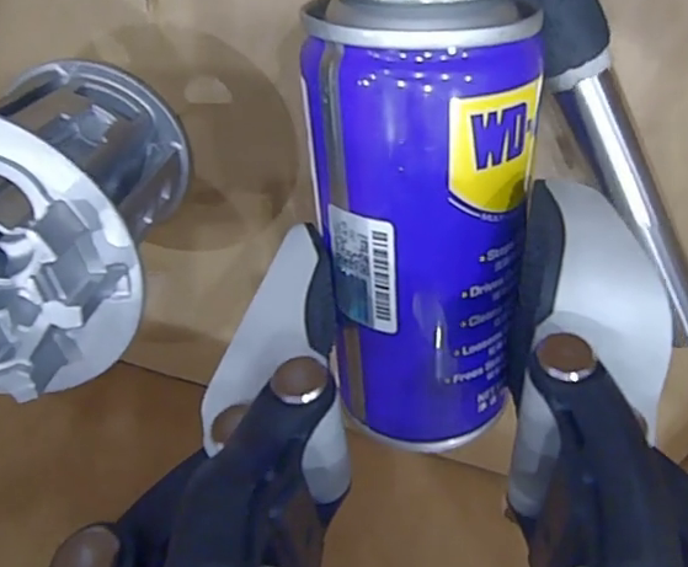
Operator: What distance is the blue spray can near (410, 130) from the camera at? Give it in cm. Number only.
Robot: 9.4
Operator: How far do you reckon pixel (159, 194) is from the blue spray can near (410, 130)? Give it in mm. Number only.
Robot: 68
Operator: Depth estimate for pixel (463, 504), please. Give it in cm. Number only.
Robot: 20.1
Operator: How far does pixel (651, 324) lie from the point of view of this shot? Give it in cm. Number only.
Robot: 9.0
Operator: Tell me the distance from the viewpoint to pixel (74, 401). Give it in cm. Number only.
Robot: 17.9
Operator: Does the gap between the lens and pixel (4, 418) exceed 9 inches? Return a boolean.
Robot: False
